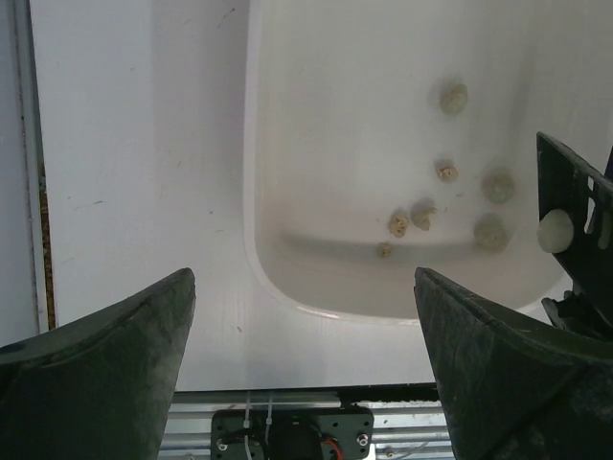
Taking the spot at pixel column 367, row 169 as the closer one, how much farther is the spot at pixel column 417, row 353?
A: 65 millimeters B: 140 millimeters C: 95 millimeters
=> A
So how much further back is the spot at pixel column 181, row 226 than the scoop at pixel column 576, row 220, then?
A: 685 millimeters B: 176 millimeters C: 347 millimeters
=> B
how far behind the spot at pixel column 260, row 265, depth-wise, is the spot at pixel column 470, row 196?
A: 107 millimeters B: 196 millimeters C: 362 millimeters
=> A
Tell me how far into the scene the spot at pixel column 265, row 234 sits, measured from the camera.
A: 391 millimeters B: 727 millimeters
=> A
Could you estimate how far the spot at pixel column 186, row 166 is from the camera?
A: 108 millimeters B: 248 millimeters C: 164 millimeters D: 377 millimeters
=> D
